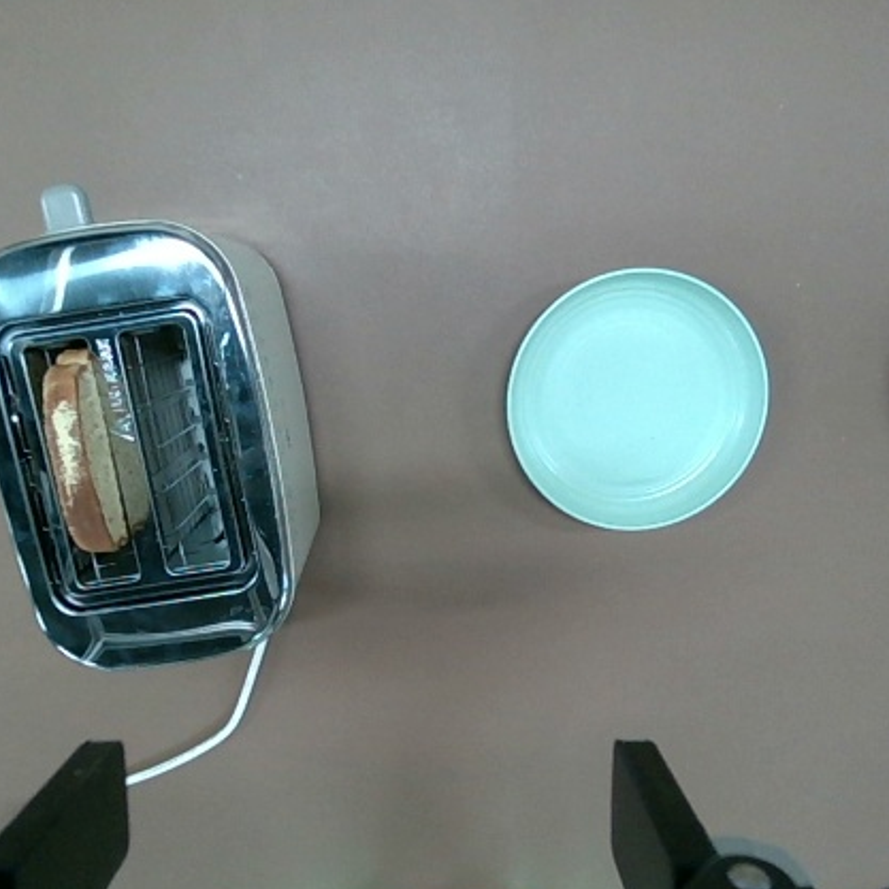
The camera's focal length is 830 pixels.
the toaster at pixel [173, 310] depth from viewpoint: 44 cm
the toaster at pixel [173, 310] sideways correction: left by 12 cm
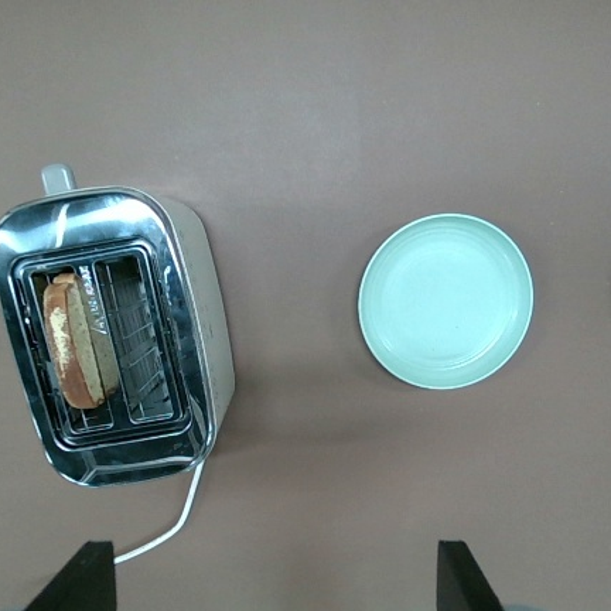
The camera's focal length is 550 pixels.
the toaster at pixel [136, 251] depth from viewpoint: 43 cm
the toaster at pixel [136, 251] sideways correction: left by 13 cm
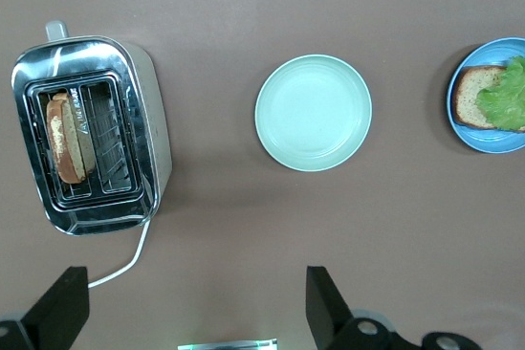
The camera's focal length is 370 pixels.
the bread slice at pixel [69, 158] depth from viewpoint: 42 cm
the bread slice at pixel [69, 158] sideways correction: left by 16 cm
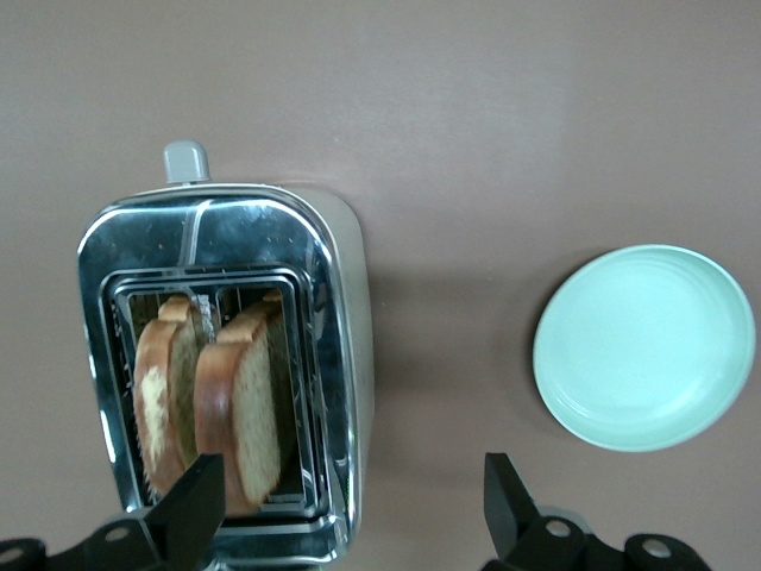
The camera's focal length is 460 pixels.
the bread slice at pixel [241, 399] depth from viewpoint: 23 cm
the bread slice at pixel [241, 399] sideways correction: left by 6 cm
